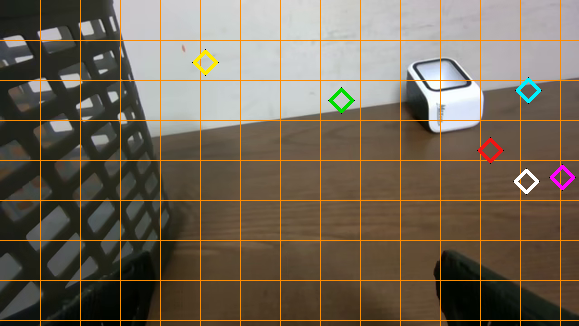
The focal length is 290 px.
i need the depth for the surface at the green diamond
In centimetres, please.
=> 60.6 centimeters
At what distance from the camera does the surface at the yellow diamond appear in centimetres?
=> 56.2 centimeters
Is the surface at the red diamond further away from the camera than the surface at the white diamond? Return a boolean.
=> true
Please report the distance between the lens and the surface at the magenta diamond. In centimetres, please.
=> 35.1 centimeters
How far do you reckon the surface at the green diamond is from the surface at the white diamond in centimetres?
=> 34.7 centimeters
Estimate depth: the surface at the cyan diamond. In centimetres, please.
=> 57.1 centimeters
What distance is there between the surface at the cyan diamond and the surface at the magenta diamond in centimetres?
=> 30.5 centimeters
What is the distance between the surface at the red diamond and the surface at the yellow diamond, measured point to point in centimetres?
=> 50.5 centimeters
